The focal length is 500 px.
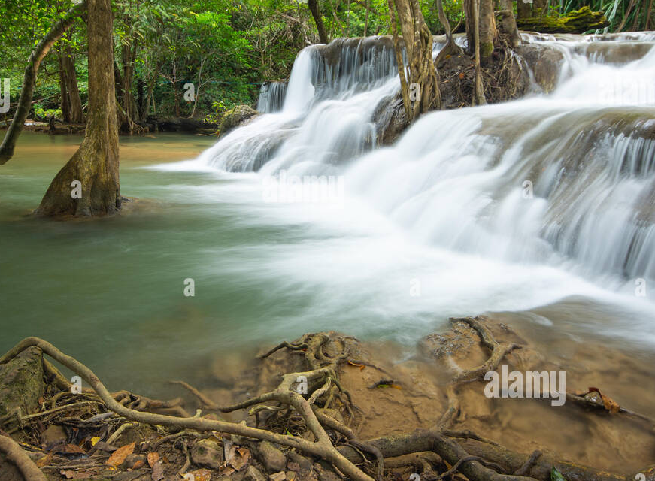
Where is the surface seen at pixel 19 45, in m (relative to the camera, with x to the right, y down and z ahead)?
(-7.61, -4.81, 11.85)

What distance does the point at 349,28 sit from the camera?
2567 centimetres

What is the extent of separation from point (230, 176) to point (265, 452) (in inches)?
419

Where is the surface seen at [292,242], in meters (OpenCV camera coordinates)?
(-0.46, 0.02, 6.55)

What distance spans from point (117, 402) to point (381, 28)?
2500cm

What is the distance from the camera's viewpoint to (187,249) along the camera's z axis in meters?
6.10

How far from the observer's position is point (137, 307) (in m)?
4.28

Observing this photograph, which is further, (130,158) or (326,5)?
(326,5)

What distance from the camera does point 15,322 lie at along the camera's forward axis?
3863mm

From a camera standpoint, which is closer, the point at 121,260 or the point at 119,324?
the point at 119,324

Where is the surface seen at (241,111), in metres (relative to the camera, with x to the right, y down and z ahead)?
(-3.22, -4.77, 18.26)

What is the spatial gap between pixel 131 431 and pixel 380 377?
4.91 ft

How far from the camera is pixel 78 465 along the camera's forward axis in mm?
1985

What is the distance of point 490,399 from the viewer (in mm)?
2959

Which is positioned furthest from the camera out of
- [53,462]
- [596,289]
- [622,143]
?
[622,143]

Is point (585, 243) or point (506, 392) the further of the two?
point (585, 243)

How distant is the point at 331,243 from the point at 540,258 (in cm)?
246

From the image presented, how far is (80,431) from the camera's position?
7.73ft

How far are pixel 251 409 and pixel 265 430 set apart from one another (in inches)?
16.1

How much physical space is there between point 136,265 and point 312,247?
212 centimetres

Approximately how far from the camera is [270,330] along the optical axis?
156 inches

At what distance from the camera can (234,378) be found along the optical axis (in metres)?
3.17

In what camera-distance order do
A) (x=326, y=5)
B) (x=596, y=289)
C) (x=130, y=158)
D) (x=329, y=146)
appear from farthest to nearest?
(x=326, y=5) > (x=130, y=158) > (x=329, y=146) > (x=596, y=289)
